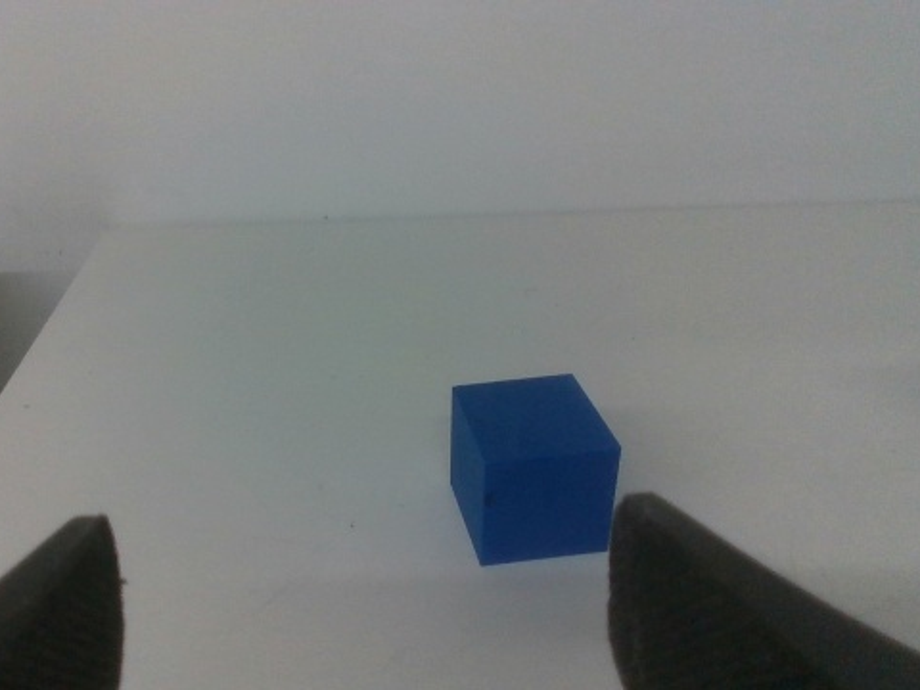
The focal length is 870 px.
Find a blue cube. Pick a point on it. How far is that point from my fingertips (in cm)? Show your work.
Where the fingertips would meet: pixel (379, 557), depth ≈ 11.9 cm
Blue cube: pixel (531, 441), depth ≈ 31.2 cm
Forward = object depth - fingertip depth = 31.2 - 11.9 = 19.3 cm
Right of the fingertips ≈ 6.1 cm
Down from the fingertips ≈ 0.5 cm
Distance = sqrt(forward^2 + right^2 + down^2) = sqrt(19.3^2 + 6.1^2 + 0.5^2) = 20.2 cm
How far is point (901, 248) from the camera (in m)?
0.553
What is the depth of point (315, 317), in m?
0.517
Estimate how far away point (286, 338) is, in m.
0.496
